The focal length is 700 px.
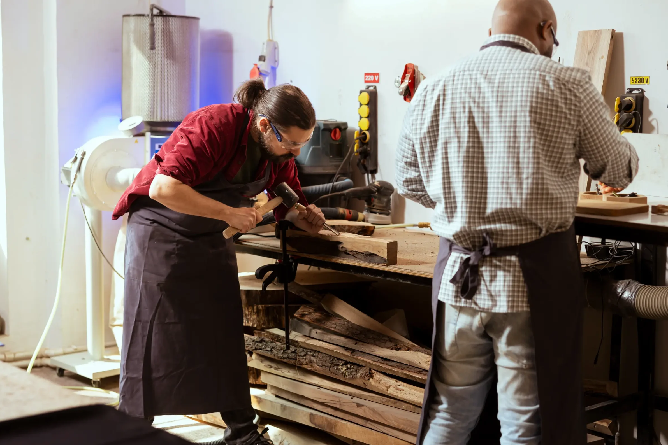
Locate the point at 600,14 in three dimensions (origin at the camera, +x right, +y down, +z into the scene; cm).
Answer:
(105, -82, 276)

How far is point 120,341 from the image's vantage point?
4.00 m

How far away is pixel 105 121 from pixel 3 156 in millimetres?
595

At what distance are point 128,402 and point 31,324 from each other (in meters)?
1.81

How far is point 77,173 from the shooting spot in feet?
11.7

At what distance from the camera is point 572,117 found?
5.72 feet

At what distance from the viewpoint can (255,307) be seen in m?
3.13

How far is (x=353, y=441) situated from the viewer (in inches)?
111

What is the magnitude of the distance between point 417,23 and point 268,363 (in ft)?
5.66

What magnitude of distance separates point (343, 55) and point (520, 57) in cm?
195

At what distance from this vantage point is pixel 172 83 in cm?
388

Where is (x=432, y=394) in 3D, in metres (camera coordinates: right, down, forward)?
(0.28, 0.50, 2.02)

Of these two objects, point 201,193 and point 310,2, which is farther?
point 310,2

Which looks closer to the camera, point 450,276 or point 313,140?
point 450,276

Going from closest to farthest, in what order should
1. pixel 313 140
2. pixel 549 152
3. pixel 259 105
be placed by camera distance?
pixel 549 152
pixel 259 105
pixel 313 140

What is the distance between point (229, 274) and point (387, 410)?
79cm

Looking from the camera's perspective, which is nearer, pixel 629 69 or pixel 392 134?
pixel 629 69

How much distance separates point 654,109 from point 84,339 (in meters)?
3.28

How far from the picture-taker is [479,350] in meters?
1.95

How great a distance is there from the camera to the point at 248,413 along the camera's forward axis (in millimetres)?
2743

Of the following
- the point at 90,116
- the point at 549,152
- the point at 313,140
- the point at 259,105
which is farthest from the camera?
the point at 90,116

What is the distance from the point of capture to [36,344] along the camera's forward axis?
4079 mm

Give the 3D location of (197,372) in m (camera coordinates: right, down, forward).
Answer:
(-0.51, 0.56, 2.60)
